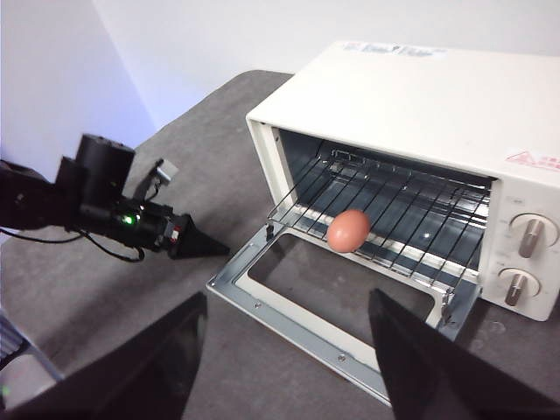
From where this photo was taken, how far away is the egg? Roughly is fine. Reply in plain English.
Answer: Measured from the camera, the egg is 47 cm away.
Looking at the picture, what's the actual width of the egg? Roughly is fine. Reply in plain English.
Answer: To fit around the egg, the fingers should spread 4 cm.
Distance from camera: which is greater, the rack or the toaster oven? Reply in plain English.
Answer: Between the rack and the toaster oven, the one lying at greater depth is the rack.
